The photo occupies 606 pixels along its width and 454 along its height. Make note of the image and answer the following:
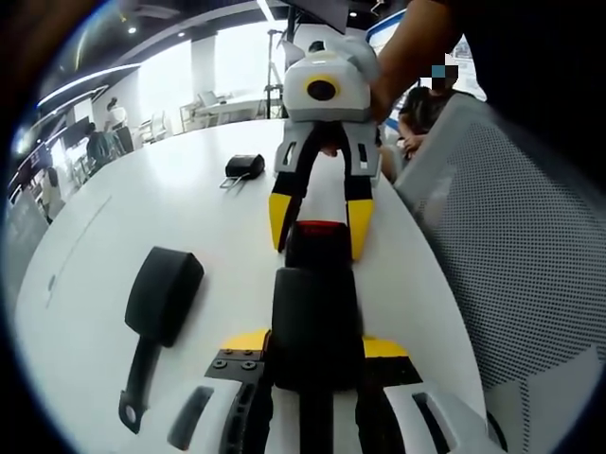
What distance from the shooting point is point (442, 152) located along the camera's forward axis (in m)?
0.21

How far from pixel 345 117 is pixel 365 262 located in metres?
0.14

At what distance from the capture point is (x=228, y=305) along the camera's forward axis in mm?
137

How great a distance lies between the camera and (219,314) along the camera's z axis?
13.2 cm

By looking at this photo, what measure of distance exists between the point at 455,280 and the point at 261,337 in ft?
0.65

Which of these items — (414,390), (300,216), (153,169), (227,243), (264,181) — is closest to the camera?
(414,390)

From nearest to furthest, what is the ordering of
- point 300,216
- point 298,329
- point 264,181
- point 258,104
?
point 298,329
point 300,216
point 264,181
point 258,104

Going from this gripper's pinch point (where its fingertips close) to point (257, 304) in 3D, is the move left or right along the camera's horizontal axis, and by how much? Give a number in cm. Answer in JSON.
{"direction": "left", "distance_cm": 4.4}

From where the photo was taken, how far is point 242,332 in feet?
0.41

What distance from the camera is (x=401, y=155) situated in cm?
84.1

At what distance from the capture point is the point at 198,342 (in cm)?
11.4

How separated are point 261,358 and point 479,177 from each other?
0.26 metres

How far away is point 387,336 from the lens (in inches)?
4.90

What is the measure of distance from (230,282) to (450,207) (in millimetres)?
247

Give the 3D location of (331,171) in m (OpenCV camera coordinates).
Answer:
(0.030, -0.108, 0.295)

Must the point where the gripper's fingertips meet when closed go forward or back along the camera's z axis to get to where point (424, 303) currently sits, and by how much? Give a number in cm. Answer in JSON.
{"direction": "forward", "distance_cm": 2.7}

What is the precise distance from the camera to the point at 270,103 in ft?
4.61

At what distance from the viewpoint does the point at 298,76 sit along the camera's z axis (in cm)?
12.1

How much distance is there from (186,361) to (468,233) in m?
0.28

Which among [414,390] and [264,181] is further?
[264,181]

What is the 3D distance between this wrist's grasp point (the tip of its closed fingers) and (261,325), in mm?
41

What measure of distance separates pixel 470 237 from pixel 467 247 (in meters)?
0.01

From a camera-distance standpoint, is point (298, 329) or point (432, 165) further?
point (432, 165)

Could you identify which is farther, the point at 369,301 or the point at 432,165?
the point at 432,165

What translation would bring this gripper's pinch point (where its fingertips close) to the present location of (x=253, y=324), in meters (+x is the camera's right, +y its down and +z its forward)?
(-0.045, 0.000, 0.013)

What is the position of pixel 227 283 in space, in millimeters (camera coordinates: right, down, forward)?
(-69, 34, 152)

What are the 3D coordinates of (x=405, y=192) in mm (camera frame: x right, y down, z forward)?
(138, -73, 267)
